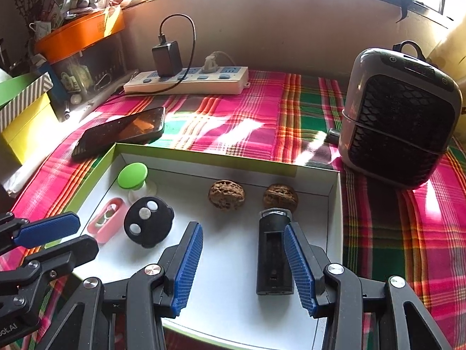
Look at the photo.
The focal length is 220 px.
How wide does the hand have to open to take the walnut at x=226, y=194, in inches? 1.2 in
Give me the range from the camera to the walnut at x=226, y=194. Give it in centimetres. 17.5 cm.
